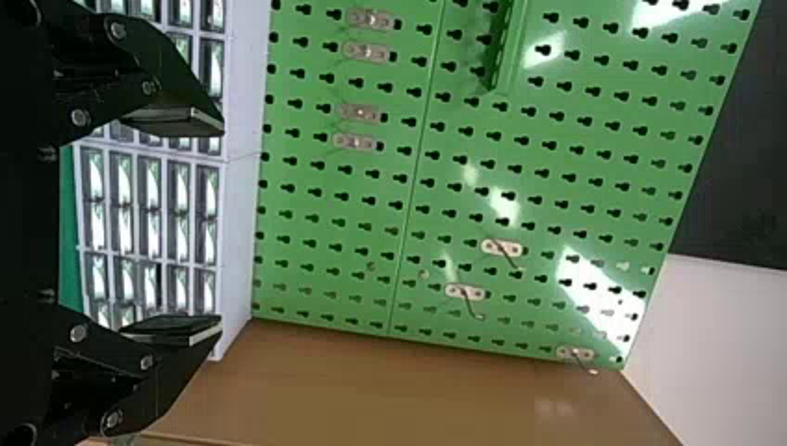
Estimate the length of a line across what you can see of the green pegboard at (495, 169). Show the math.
Actual span ~ 85.1 cm
Endpoints: (267, 153), (691, 184)
Span in pixels = sqrt((691 - 267)**2 + (184 - 153)**2) = 425 px
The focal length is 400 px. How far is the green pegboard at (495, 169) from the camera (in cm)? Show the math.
Distance = focal length * actual span / span in pixels = 400 * 85.1 / 425 = 80.1 cm
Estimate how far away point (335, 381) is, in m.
0.78
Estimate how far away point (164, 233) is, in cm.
67.0
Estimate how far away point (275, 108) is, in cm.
77.5
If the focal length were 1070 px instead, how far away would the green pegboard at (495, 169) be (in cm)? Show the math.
Distance = focal length * actual span / span in pixels = 1070 * 85.1 / 425 = 214.3 cm
